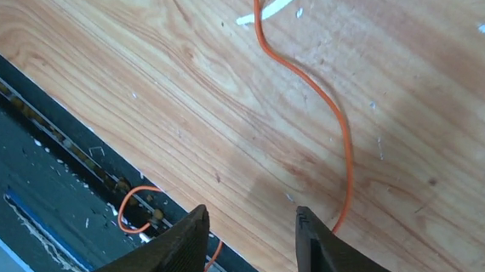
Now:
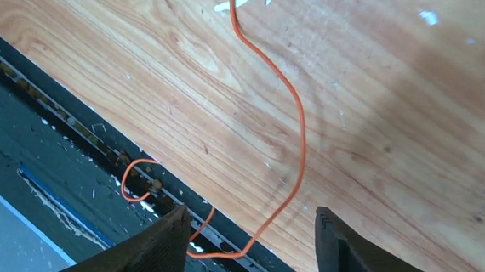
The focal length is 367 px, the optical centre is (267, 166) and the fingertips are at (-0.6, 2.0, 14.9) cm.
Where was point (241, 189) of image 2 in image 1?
[256, 223]
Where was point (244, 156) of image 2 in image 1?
[262, 186]
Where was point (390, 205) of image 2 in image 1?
[432, 245]
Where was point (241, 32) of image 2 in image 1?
[267, 47]
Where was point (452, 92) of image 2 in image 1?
out of view
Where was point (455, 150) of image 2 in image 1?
out of view
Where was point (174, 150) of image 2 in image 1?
[180, 178]
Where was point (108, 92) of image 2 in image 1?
[110, 112]
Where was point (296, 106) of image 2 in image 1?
[326, 131]
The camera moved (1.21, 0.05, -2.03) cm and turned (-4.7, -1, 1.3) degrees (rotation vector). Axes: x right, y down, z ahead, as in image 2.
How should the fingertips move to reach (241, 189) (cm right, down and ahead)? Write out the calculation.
Same point in image 1: (256, 223)
Lens distortion: small
Without the rotation = (256, 223) rotated by (4.7, 1, -1.3) degrees = (263, 193)
Disparity in x = 263 − 241 = 22 px
Pixels from centre = 263 − 267 = -4 px
Depth = (focal length × move right − pixels from centre × move ahead) ÷ disparity = (367 × 1.21 − (-4) × (-2.03)) ÷ 22 = (444.07 − 8.12) ÷ 22 = 435.95 ÷ 22 = 19.8 cm
Right of the camera = (x − centre x) × depth ÷ focal length = (241 − 267) × 19.8 ÷ 367 = -1.4 cm
Down from the camera = (y − centre y) × depth ÷ focal length = (189 − 166) × 19.8 ÷ 367 = 1.2 cm
From the fingertips = (right, down, depth) − fingertips = (-1.4, 1.2, 19.8) − (-0.6, 2.0, 14.9) = (-0.8, -0.8, 4.9) cm
Between the fingers? no
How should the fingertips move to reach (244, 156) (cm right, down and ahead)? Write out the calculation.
Same point in image 1: (262, 186)
Lens distortion: small
Without the rotation = (262, 186) rotated by (4.7, 1, -1.3) degrees = (269, 156)
Disparity in x = 269 − 244 = 25 px
Pixels from centre = 269 − 267 = 2 px
Depth = (focal length × move right − pixels from centre × move ahead) ÷ disparity = (367 × 1.21 − 2 × (-2.03)) ÷ 25 = (444.07 − (-4.06)) ÷ 25 = 448.13 ÷ 25 = 17.9 cm
Right of the camera = (x − centre x) × depth ÷ focal length = (244 − 267) × 17.9 ÷ 367 = -1.1 cm
Down from the camera = (y − centre y) × depth ÷ focal length = (156 − 166) × 17.9 ÷ 367 = -0.5 cm
From the fingertips = (right, down, depth) − fingertips = (-1.1, -0.5, 17.9) − (-0.6, 2.0, 14.9) = (-0.5, -2.5, 3.0) cm
Between the fingers? no
